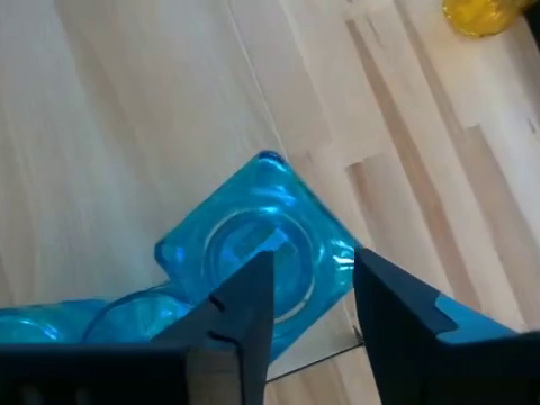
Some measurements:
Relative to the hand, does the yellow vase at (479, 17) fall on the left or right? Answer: right
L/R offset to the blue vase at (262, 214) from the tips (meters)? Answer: left: 0.017 meters
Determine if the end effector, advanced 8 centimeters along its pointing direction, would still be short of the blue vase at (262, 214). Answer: nope
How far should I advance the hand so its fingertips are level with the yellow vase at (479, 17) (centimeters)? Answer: approx. 21.8 centimeters
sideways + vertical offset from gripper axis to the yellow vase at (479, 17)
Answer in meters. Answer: right: 0.144 meters, up: 0.092 meters
